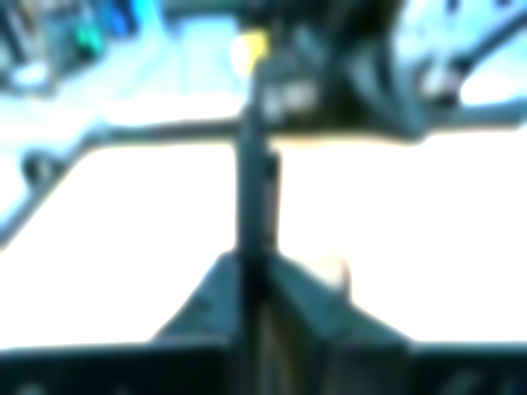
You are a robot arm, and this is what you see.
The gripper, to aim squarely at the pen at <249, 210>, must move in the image up.
